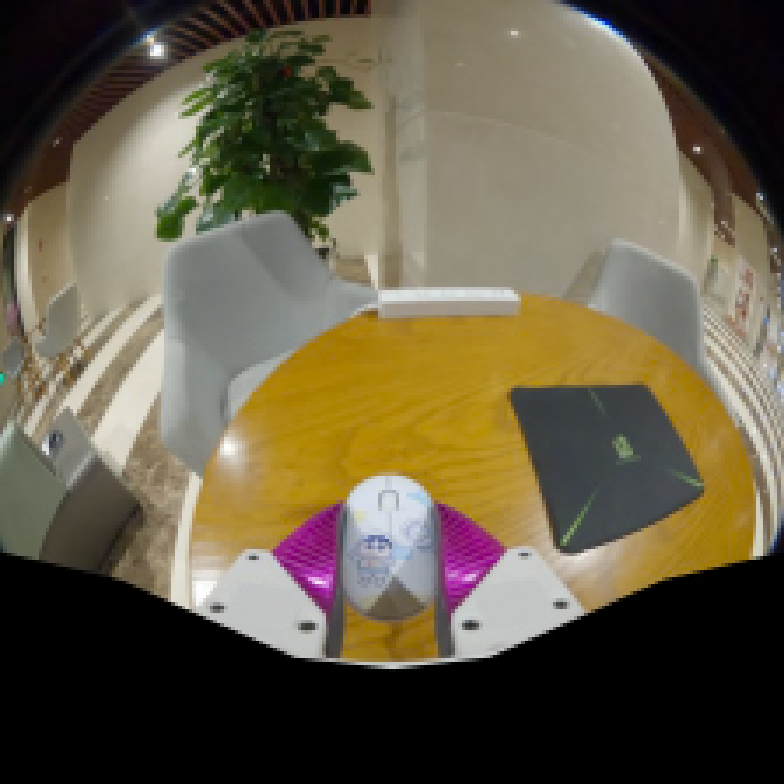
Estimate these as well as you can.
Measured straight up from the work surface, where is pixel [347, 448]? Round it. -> about 0 centimeters
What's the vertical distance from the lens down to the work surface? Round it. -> about 23 centimeters
